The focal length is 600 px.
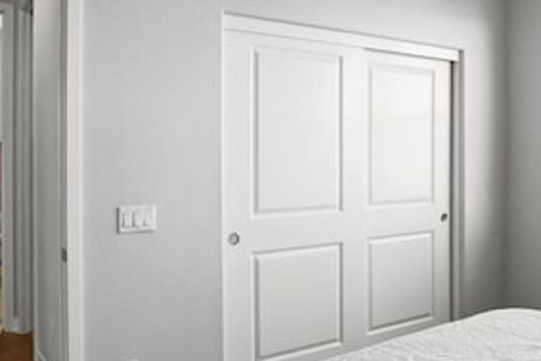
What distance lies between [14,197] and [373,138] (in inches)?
101

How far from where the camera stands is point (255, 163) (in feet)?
10.5

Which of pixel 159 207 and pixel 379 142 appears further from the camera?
pixel 379 142

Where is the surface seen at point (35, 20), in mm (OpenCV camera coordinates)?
(-1329, -939, 3772)

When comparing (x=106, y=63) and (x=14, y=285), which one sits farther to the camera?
(x=14, y=285)

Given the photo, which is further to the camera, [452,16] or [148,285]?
[452,16]

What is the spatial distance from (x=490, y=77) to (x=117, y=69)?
8.31 feet

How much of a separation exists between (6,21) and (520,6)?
360cm

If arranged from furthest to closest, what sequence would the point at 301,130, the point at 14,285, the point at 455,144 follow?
the point at 14,285 → the point at 455,144 → the point at 301,130

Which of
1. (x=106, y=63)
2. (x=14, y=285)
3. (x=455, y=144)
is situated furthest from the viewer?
(x=14, y=285)

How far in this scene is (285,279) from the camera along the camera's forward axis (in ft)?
10.8

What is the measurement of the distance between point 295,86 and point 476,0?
161cm

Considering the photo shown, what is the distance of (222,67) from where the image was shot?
9.97 feet

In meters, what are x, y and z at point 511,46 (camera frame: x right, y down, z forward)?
(1.73, -0.96, 4.07)

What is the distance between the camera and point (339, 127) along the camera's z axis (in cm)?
343

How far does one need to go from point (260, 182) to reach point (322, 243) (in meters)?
0.52

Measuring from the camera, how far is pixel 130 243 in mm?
2820

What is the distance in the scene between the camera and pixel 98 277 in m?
2.76

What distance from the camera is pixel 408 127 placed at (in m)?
3.72

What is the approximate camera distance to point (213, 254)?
301 cm

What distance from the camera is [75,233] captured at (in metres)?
2.70

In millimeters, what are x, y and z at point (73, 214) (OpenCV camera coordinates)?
(-792, 139, 2692)

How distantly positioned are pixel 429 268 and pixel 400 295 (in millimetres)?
295
